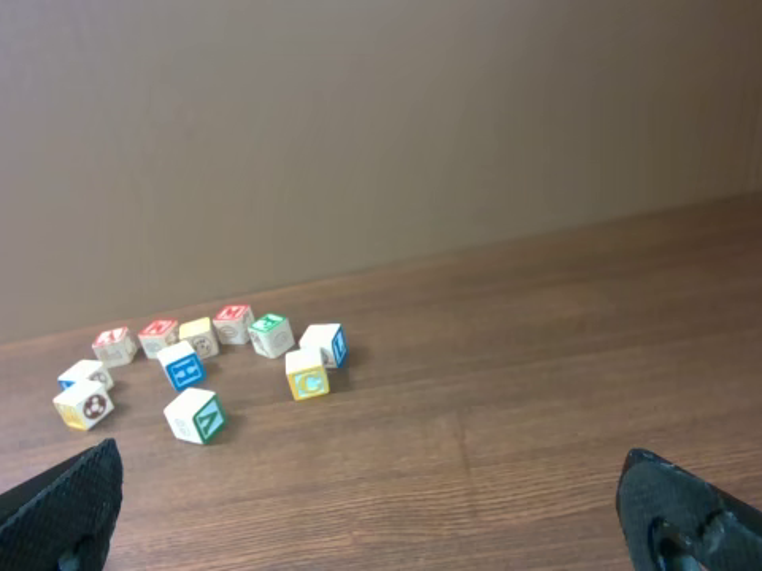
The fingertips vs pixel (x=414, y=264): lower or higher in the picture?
The fingertips are lower in the picture.
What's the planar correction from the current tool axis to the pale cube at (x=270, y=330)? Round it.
Move 10 cm left and 17 cm down.
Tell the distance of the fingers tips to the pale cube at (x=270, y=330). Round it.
About 40 cm straight-line.
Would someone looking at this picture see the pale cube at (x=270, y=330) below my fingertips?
No.
